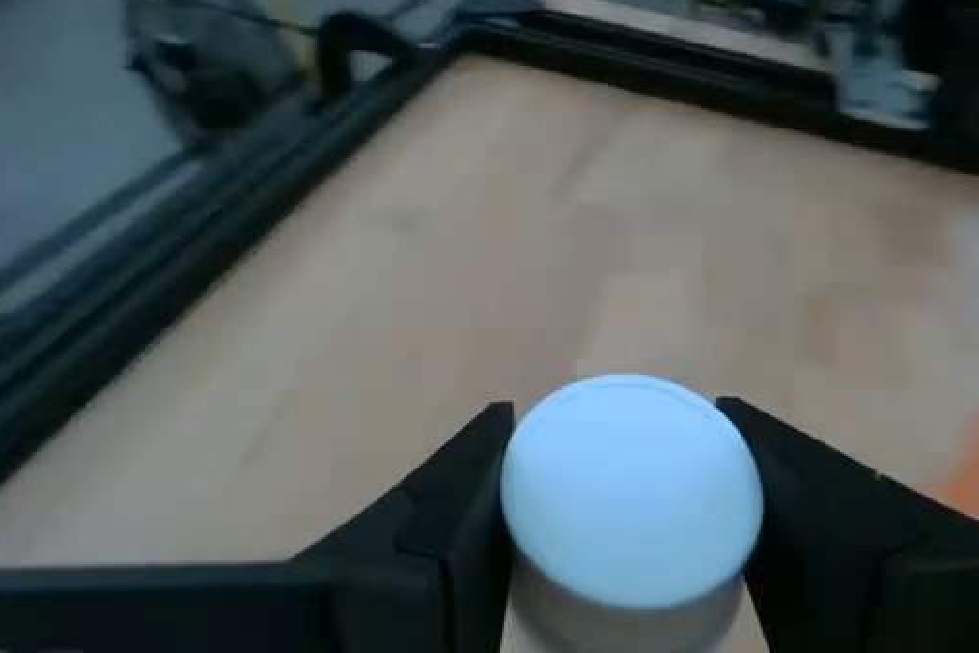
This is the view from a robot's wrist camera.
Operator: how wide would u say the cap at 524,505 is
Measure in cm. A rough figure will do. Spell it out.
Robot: three centimetres
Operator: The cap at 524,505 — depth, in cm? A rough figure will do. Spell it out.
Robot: eight centimetres
